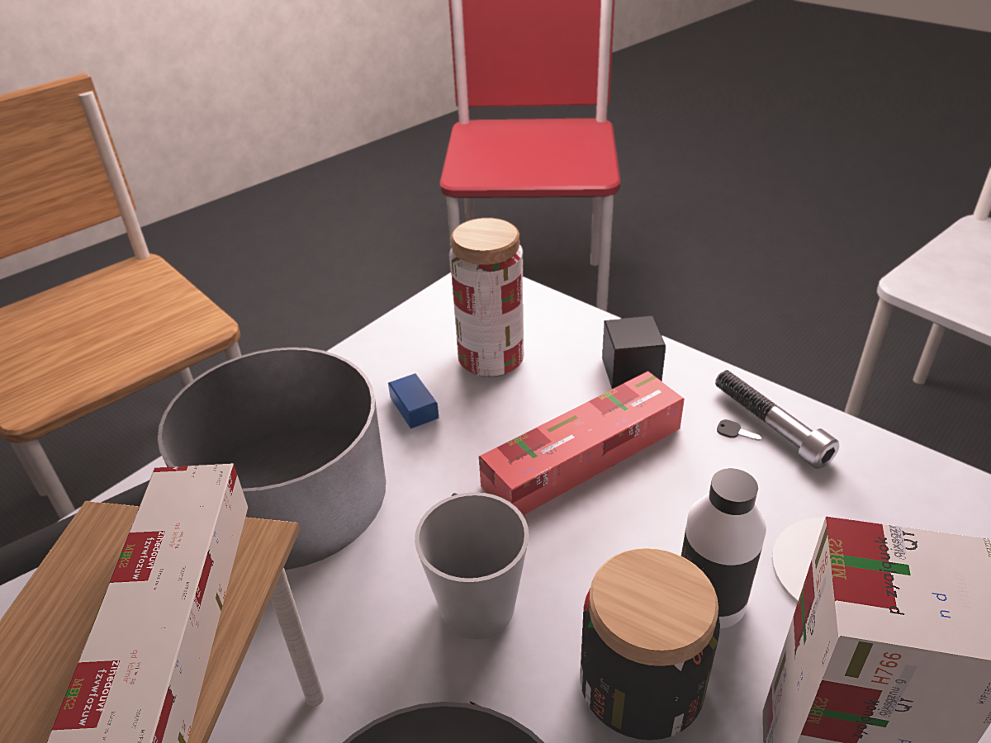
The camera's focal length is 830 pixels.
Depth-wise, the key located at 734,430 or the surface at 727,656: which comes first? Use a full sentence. Looking at the key located at 734,430 and the surface at 727,656, the camera sits closer to the surface at 727,656.
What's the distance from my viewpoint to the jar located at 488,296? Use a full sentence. The range from the camera to the jar located at 488,296 is 30.1 in.
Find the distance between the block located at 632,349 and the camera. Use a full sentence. In camera coordinates, the block located at 632,349 has a depth of 30.7 in.
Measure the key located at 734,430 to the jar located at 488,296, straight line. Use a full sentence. The direct distance between the key located at 734,430 and the jar located at 488,296 works out to 10.1 in.
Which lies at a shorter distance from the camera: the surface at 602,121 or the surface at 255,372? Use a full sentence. For the surface at 602,121 versus the surface at 255,372, closer to the camera is the surface at 255,372.
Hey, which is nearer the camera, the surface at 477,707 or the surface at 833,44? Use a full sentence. Of the surface at 477,707 and the surface at 833,44, the shallower in depth is the surface at 477,707.
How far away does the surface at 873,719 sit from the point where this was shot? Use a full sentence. Looking through the camera, the surface at 873,719 is about 15.9 in away.
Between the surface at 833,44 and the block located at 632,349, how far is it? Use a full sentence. The actual distance between the block located at 632,349 and the surface at 833,44 is close to 155.0 in.
